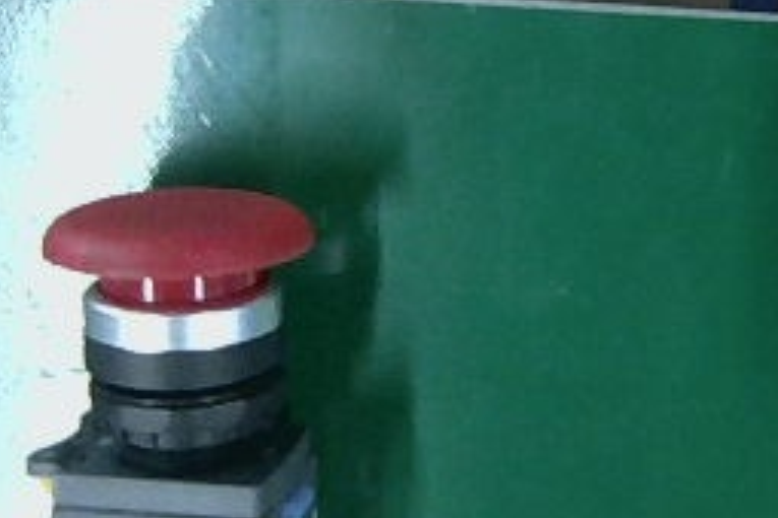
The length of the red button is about 3.7 centimetres.
